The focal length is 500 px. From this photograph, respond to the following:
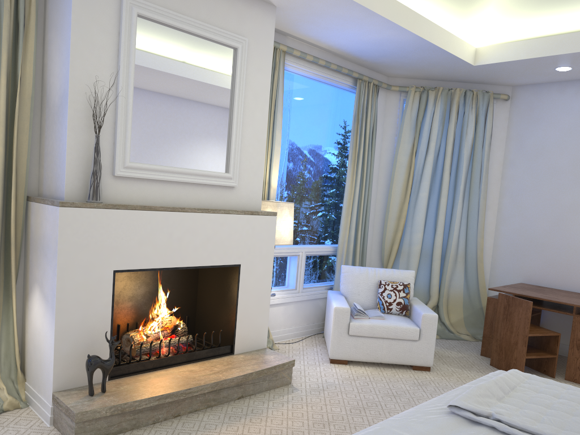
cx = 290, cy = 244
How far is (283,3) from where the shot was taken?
10.8 feet

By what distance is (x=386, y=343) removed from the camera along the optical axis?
3820mm

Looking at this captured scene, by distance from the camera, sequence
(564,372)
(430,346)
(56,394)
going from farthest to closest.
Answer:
(564,372)
(430,346)
(56,394)

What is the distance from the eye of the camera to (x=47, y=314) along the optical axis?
2555 millimetres

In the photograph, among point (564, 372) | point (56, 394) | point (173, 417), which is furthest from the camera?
point (564, 372)

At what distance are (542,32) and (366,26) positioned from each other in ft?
5.12

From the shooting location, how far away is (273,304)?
4230mm

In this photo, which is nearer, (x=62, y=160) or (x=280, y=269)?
(x=62, y=160)

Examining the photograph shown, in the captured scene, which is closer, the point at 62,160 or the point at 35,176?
the point at 62,160

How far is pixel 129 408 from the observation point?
249 centimetres

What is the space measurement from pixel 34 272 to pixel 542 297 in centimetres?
370

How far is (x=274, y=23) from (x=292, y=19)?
27 cm

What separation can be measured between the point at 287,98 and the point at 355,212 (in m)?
1.24

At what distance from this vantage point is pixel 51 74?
266 cm

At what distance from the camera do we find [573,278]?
456cm

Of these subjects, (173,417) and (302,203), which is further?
(302,203)

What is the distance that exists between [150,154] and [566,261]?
12.5 ft

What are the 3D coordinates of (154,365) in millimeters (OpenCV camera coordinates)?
(-792, 710, 2940)

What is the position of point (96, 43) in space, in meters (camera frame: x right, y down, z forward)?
(-0.99, -1.03, 2.56)

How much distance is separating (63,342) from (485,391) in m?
1.98

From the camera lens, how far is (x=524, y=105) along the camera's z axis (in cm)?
485

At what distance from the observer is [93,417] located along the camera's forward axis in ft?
7.81

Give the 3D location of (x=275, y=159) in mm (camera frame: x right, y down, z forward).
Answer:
(-113, -665, 3921)
